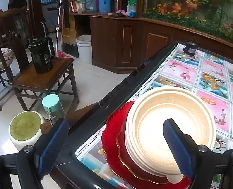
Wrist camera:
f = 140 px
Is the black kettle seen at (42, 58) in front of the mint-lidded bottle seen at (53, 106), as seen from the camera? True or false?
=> False
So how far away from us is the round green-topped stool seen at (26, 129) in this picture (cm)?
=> 67.4 cm
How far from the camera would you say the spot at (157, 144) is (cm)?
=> 21.9 cm
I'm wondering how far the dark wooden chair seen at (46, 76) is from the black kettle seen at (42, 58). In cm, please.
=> 13.5 cm
